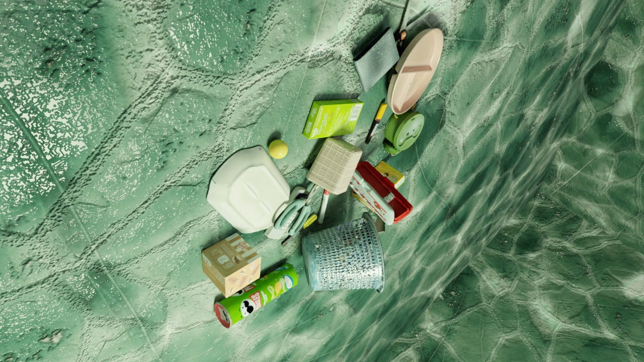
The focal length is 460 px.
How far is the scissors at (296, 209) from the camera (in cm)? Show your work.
Opposite edges: (316, 184), (280, 229)
True size parallel to the image plane ≈ 14.4 cm
Size in the image = √((316 - 280)² + (229 - 184)²) = 58 px
Distance = focal length × true size / size in the image = 460 × 14.4 / 58 = 114.2 cm
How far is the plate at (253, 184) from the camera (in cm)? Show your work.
Opposite edges: (218, 168), (273, 223)
True size parallel to the image plane ≈ 17.0 cm
Size in the image = √((273 - 218)² + (223 - 168)²) = 78 px
Distance = focal length × true size / size in the image = 460 × 17.0 / 78 = 100.3 cm
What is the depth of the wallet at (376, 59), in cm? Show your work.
Opposite edges: (391, 28), (365, 91)
True size parallel to the image plane ≈ 15.3 cm
Size in the image = √((391 - 365)² + (91 - 28)²) = 68 px
Distance = focal length × true size / size in the image = 460 × 15.3 / 68 = 103.5 cm
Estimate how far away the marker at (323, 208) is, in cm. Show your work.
Opposite edges: (327, 190), (319, 224)
True size parallel to the image plane ≈ 9.6 cm
Size in the image = √((327 - 319)² + (224 - 190)²) = 35 px
Distance = focal length × true size / size in the image = 460 × 9.6 / 35 = 126.2 cm
